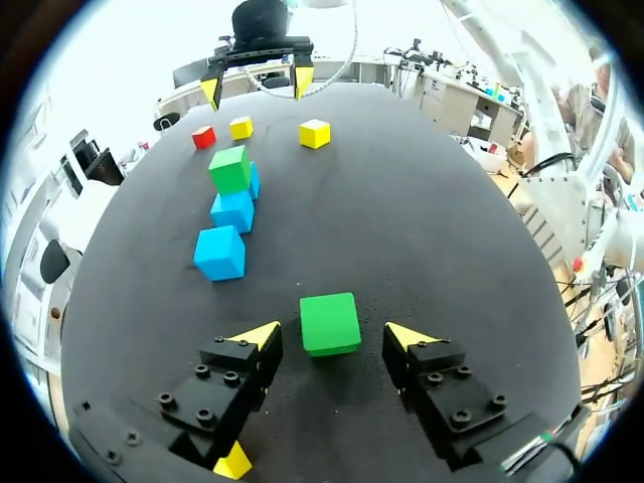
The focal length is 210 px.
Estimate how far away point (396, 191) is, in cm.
21.7
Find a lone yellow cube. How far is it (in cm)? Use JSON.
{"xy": [314, 134], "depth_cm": 25.0}
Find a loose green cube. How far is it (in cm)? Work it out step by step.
Position in the image: (331, 322)
Endpoints: (301, 328), (358, 321)
Size in the image = √((358 - 301)² + (328 - 321)²) = 57 px
Real size ≈ 3.1 cm
Distance = focal length × real size / size in the image = 210 × 3.1 / 57 = 11.4 cm
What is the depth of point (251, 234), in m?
0.183
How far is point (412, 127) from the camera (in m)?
0.336
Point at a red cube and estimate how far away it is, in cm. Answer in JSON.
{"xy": [203, 136], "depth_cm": 28.1}
